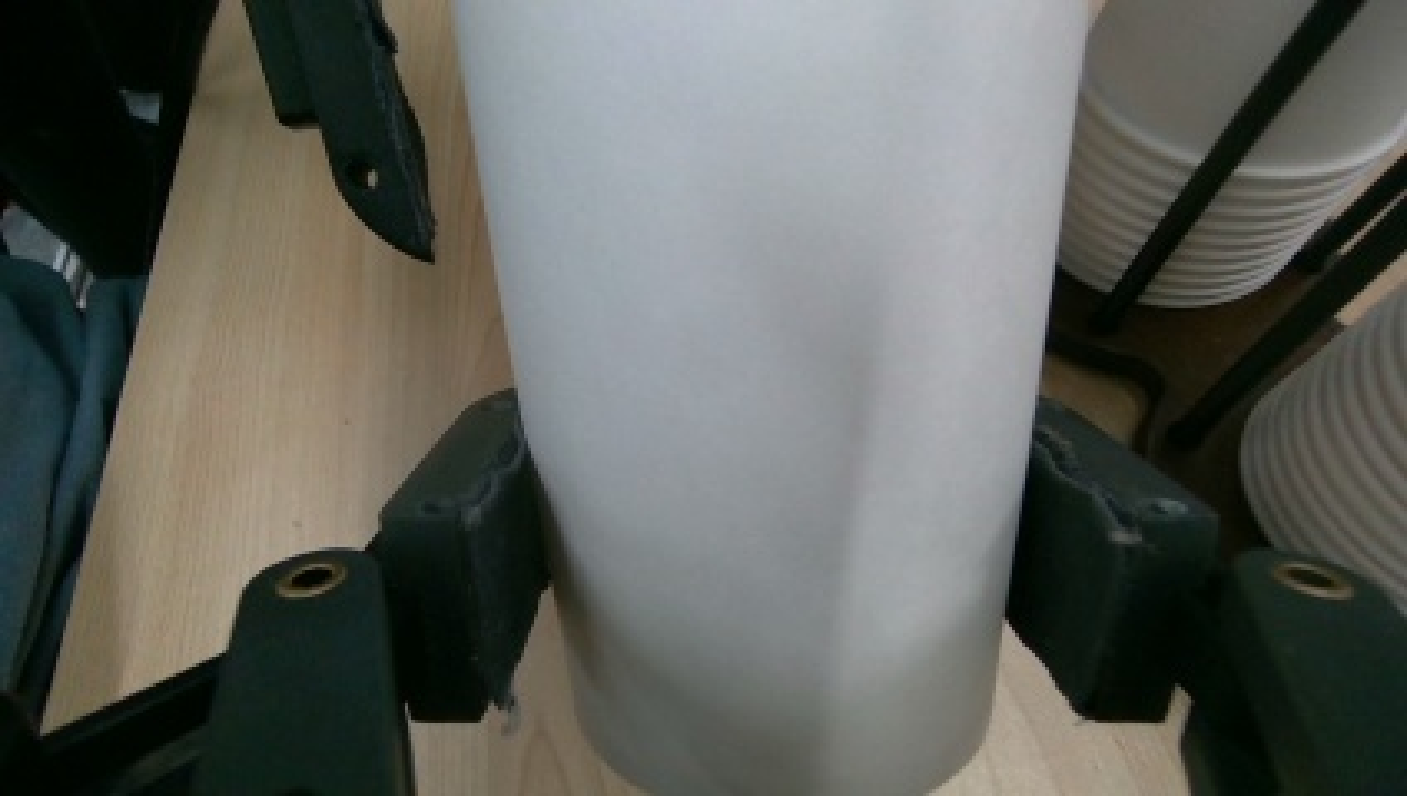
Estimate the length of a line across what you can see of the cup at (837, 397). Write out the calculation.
Real size ≈ 5.3 cm
Edges: (519, 397), (1033, 397)
Apparent size = 1033 - 519 = 514 px
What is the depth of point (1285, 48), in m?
0.128
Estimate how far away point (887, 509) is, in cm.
6.7
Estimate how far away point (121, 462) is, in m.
0.222
